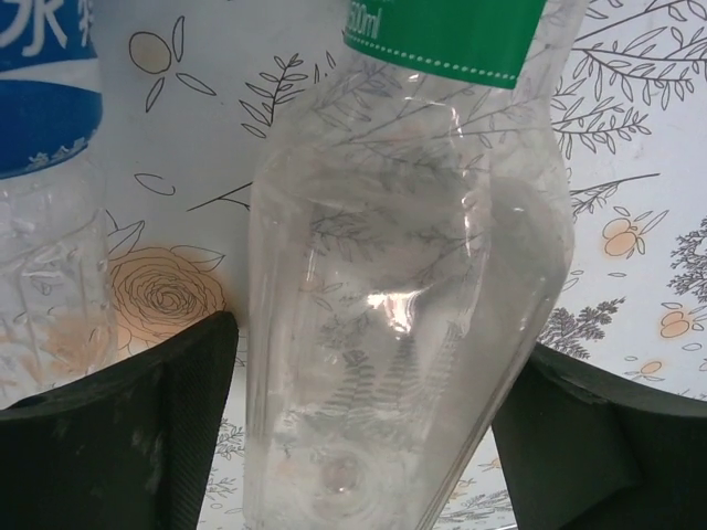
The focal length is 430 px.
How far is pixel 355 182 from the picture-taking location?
0.11 metres

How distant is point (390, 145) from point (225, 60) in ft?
0.15

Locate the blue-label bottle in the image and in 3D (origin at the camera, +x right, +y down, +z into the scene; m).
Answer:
[44,209], at (-0.086, -0.016, 0.120)

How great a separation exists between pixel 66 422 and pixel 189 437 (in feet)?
0.17

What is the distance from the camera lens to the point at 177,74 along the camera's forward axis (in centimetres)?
10.2

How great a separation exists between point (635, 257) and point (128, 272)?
169 millimetres

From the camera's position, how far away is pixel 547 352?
0.360 ft

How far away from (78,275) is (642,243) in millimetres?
185

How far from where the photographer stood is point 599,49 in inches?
4.17

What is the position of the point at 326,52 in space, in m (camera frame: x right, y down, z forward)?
(-0.005, -0.050, 0.102)

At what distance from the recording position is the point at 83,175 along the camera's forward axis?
4.53 inches

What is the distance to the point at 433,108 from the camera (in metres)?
0.11

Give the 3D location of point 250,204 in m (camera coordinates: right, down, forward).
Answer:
(-0.029, -0.018, 0.125)

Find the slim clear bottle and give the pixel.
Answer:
(398,320)

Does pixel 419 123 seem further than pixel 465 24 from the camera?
Yes

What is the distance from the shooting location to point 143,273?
13.7cm

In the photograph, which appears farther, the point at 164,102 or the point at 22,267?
the point at 22,267

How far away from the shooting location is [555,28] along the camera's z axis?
0.10 metres

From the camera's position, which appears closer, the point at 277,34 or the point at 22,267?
the point at 277,34
